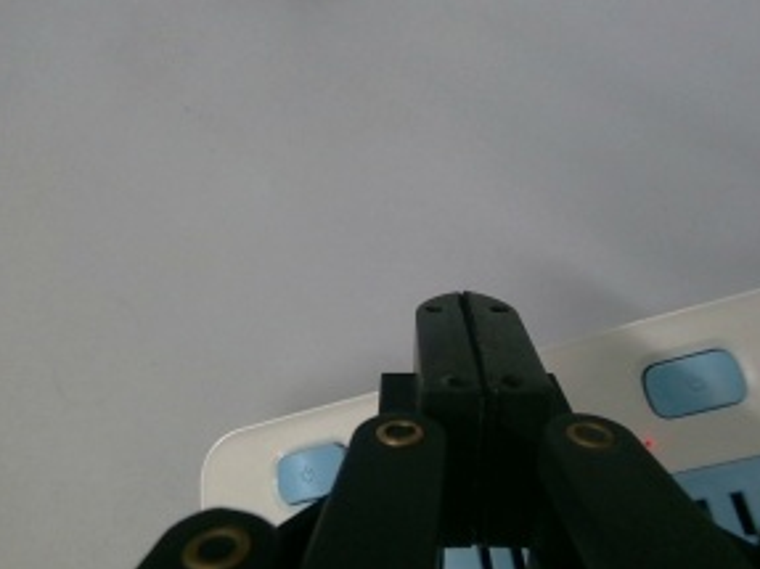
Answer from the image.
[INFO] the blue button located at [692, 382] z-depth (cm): 11.0
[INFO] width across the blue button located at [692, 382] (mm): 10
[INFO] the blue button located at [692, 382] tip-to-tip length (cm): 1.8
